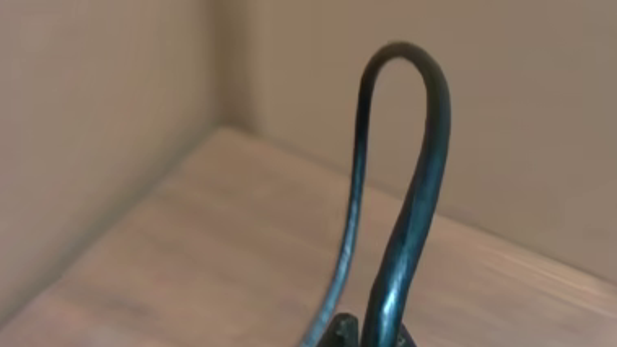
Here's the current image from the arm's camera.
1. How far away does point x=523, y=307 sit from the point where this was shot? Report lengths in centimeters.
53.1
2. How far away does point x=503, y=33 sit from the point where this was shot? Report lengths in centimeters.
44.7
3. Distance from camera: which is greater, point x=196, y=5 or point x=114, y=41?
point x=196, y=5
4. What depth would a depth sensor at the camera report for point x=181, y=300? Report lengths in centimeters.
54.1
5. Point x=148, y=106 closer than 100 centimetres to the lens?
Yes.
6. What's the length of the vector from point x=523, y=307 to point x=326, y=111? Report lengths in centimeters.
30.5
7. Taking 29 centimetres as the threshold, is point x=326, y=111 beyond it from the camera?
Yes.
